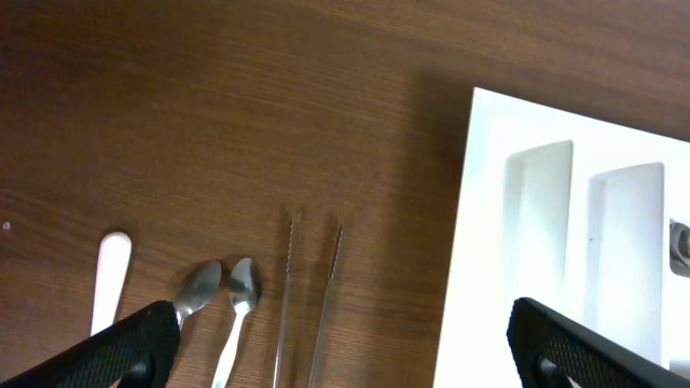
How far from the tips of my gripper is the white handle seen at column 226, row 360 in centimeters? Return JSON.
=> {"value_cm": 21.5}
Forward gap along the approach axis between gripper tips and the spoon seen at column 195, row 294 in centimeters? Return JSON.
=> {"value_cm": 13.3}
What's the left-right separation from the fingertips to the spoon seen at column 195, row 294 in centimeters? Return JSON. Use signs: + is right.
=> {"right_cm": -11.4}
